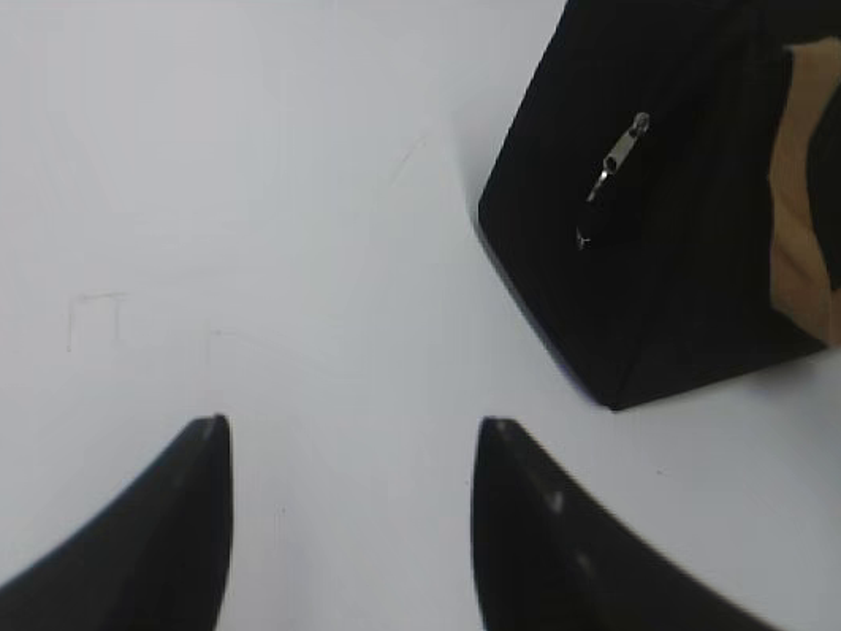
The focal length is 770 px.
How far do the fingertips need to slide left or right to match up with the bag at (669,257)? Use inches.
5 in right.
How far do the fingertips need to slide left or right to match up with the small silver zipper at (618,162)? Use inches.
5 in right.
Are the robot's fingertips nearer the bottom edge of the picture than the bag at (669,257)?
Yes.
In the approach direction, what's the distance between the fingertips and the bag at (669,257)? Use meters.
0.22 m.
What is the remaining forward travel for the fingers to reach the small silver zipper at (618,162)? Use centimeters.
24 cm.
